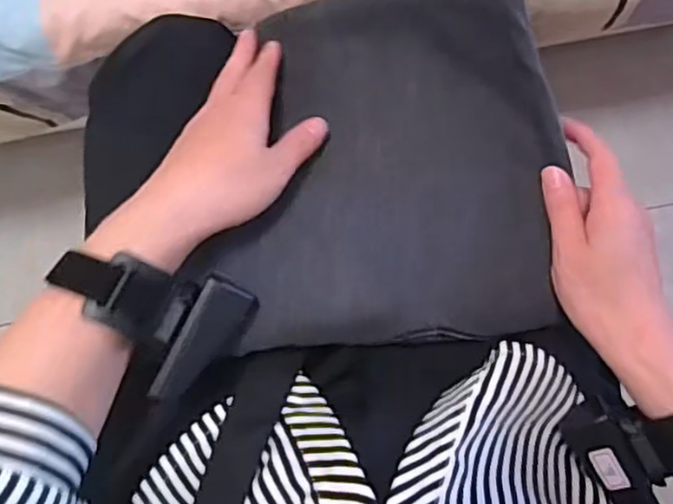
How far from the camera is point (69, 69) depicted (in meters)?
0.60

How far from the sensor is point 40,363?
32.1cm

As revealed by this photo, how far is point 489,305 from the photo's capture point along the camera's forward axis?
402 millimetres

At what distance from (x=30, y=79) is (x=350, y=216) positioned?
1.206 ft

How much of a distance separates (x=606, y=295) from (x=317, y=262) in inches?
6.60

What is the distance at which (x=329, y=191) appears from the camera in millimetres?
427

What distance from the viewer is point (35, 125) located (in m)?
0.74

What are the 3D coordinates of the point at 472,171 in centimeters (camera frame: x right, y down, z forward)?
(8.7, -5.2, 41.4)

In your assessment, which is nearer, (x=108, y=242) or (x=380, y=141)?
(x=108, y=242)

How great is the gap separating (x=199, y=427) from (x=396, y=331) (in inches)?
5.00

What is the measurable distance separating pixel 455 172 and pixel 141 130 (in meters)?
0.27

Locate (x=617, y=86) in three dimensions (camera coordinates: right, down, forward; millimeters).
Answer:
(452, -266, 1007)

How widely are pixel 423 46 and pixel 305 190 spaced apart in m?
0.13

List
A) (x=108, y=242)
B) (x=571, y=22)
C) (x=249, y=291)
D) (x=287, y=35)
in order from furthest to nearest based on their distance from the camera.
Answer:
(x=571, y=22) → (x=287, y=35) → (x=249, y=291) → (x=108, y=242)

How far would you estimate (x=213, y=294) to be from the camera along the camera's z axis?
0.37m

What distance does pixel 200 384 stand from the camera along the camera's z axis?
0.42 m

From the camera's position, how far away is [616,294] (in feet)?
1.19

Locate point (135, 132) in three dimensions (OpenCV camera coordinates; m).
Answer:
(-0.159, -0.098, 0.535)

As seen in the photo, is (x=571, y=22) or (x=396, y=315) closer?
(x=396, y=315)

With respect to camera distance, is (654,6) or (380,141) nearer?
(380,141)

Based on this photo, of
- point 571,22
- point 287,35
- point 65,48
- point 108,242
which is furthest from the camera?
point 571,22

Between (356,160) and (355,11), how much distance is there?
0.361 feet

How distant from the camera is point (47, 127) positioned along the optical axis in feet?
2.48
